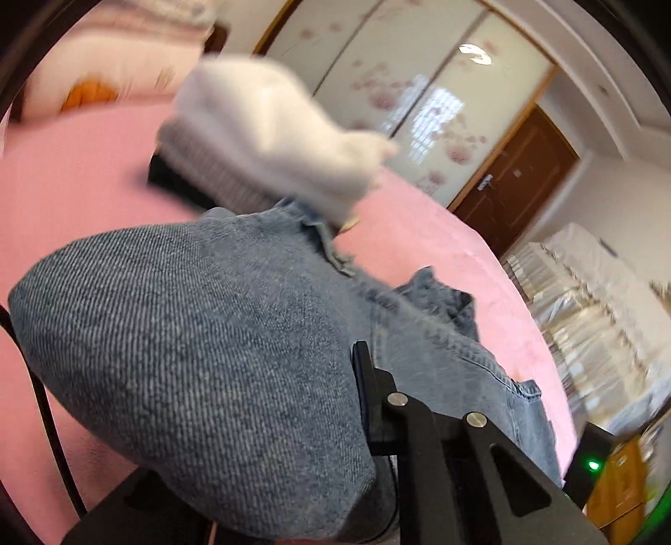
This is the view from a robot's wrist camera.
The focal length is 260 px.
- The spot at pixel (481, 208) and the spot at pixel (491, 126): which of them is farther from the lens? Reply in plain English.
- Probably the spot at pixel (481, 208).
- The spot at pixel (504, 203) and the spot at pixel (405, 357): which of them is farther from the lens? Reply in plain English.
- Probably the spot at pixel (504, 203).
- The spot at pixel (528, 427) and the spot at pixel (458, 123): which of them is farther from the lens? Reply in plain English.
- Probably the spot at pixel (458, 123).
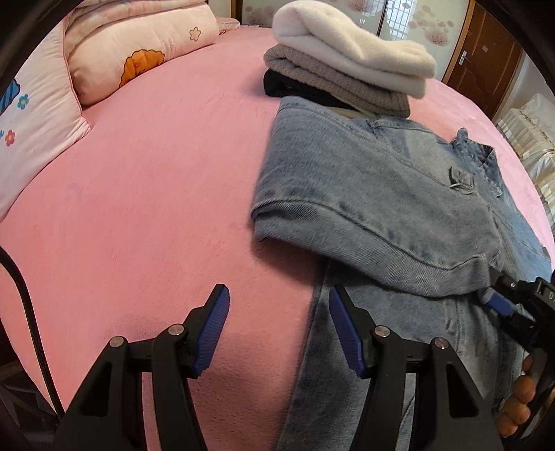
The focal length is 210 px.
- The spot at pixel (271, 349) and the spot at pixel (189, 177): which of them is farther from the lens? Reply in plain English.
- Probably the spot at pixel (189, 177).
- The spot at pixel (284, 343) and the spot at pixel (250, 231): which of them is farther from the lens? Reply in plain English.
- Probably the spot at pixel (250, 231).
